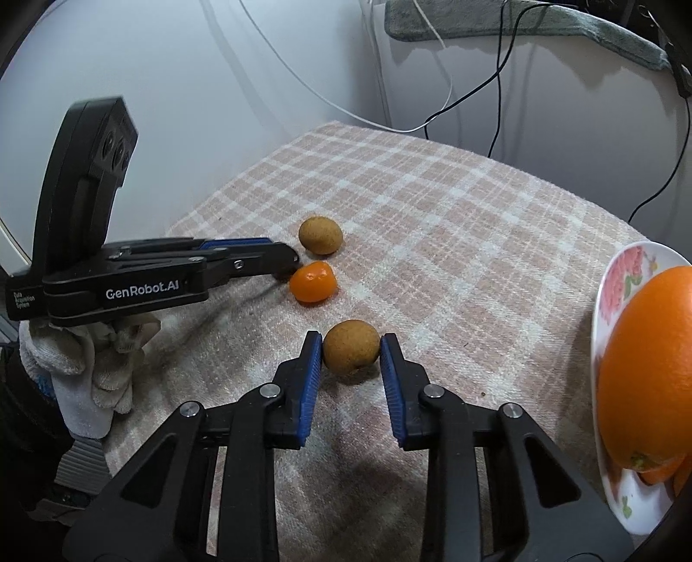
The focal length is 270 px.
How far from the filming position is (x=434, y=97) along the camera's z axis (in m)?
0.358

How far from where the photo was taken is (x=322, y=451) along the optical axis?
0.105m

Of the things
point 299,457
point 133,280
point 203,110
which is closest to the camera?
point 133,280

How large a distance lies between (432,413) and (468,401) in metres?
0.051

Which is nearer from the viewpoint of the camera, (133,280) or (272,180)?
(133,280)

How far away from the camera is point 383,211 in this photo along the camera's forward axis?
203 millimetres

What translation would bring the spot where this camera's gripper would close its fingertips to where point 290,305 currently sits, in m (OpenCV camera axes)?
(-0.038, -0.016, 0.036)

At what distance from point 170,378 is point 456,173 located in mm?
281

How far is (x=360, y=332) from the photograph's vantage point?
4.48 inches

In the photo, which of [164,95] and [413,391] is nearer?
[413,391]

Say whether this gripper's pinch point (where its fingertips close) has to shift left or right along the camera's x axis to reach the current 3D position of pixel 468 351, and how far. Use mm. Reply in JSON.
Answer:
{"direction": "right", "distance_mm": 60}

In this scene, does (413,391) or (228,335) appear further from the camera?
(228,335)

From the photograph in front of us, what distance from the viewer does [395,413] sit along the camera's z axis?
0.078 metres

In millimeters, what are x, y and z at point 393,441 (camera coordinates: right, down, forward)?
(21, 77, 103)

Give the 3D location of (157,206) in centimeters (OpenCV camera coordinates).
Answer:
(-23.9, -8.4, 26.4)

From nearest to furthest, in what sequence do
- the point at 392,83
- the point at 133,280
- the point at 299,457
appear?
the point at 133,280, the point at 299,457, the point at 392,83

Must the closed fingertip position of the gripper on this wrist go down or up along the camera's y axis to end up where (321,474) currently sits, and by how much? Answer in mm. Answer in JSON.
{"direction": "down", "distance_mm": 57}

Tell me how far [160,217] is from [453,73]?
465 millimetres

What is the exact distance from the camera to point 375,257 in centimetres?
17.5

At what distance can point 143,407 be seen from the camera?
13.1 centimetres

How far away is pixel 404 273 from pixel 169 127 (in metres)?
0.309

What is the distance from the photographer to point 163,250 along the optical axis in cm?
14.6

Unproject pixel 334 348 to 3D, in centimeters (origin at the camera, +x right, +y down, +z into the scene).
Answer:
(-0.6, 3.2, 11.2)

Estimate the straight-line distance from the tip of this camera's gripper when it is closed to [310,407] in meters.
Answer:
0.050

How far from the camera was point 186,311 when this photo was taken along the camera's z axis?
0.180 meters

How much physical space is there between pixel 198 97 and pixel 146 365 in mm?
296

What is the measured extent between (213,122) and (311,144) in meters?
0.135
